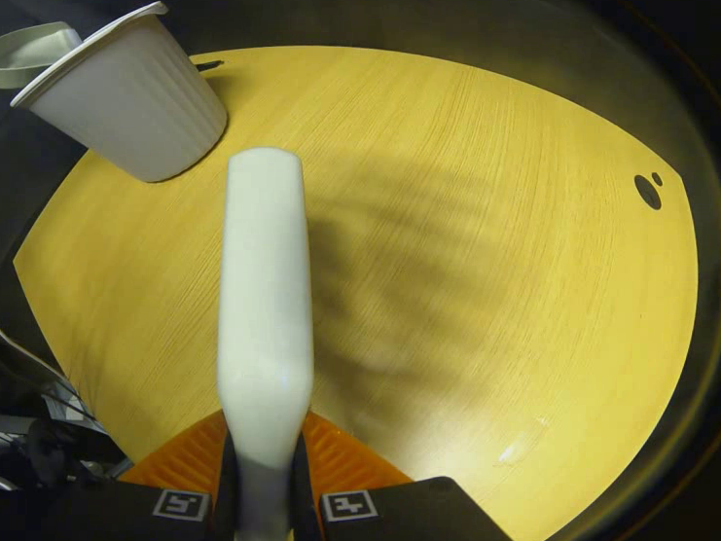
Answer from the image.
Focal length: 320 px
In terms of distance to the camera, which is greater: point [151, 326] or point [430, 110]?
Answer:
point [430, 110]
Point [496, 140]: less than 6.8 inches from camera? Reply YES or NO.
Answer:
NO
hey which is further back, point [431, 115] or point [295, 66]
Answer:
point [295, 66]
So how far away from us is point [175, 469] in this picture?
Answer:
2.9 inches
